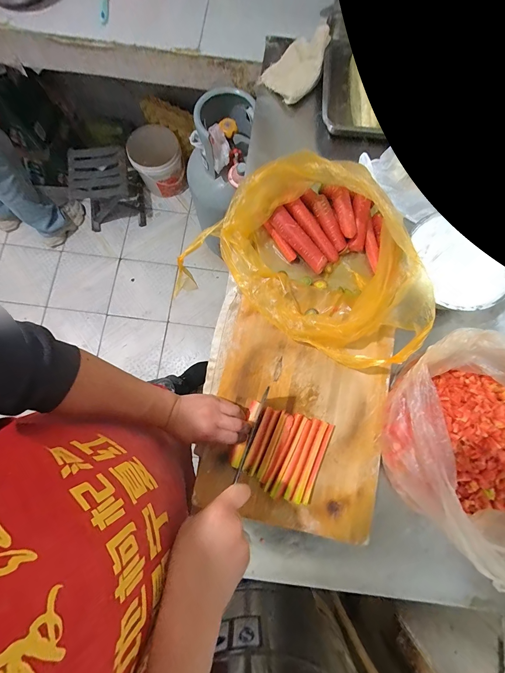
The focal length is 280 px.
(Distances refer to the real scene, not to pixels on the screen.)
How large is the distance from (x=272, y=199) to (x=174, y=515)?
54.2 centimetres

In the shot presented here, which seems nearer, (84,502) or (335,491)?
(84,502)

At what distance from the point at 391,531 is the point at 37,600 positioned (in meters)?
0.529

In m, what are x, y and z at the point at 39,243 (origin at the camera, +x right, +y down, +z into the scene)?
(-1.107, -0.486, 1.439)

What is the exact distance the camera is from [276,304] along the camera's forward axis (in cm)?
51.5

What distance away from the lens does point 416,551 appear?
0.478m

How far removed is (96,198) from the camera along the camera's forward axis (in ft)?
4.351

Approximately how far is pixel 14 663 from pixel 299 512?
1.337 feet

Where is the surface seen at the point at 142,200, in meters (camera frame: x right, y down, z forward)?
(-0.587, -0.725, 1.476)

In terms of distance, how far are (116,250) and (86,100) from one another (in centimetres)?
60.4

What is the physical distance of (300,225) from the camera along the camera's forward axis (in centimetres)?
57.1

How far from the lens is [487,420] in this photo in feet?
1.463

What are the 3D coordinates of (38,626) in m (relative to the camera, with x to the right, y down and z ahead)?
(-0.130, 0.175, 0.167)

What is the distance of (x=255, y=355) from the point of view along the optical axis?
1.744ft

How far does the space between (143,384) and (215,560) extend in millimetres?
247

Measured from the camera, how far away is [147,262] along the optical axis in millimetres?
1439

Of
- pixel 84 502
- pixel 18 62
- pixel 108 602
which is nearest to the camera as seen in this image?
pixel 108 602

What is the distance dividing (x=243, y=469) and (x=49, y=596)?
32.1 cm

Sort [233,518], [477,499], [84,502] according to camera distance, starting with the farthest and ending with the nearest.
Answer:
[477,499], [233,518], [84,502]

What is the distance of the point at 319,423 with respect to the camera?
1.642 ft

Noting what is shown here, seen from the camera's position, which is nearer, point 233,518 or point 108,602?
point 108,602

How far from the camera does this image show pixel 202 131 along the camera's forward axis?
2.691ft
